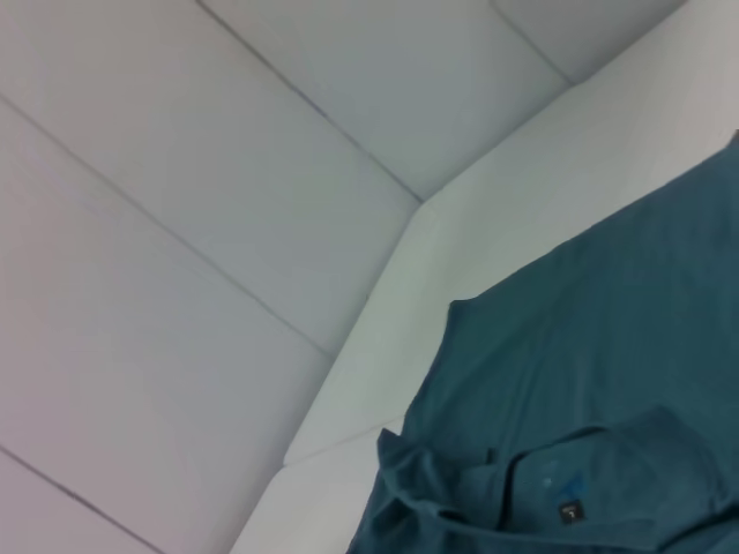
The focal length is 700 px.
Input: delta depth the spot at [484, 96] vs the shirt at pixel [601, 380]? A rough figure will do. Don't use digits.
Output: twenty-six inches
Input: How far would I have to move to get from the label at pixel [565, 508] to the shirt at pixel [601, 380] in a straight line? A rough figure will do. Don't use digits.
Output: four inches
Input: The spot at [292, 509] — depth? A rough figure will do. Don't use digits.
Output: thirty-four inches
